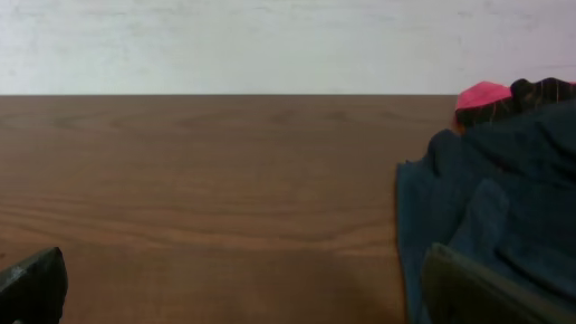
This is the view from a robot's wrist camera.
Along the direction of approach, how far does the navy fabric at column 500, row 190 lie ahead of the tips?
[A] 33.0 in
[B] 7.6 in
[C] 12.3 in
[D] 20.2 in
B

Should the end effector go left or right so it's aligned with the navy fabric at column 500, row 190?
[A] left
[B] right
B

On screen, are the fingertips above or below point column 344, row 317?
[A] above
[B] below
A

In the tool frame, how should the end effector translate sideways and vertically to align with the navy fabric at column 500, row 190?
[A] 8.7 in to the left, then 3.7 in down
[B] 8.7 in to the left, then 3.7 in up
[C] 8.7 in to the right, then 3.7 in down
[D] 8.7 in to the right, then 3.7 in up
C

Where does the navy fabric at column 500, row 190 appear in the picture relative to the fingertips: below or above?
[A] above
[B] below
A

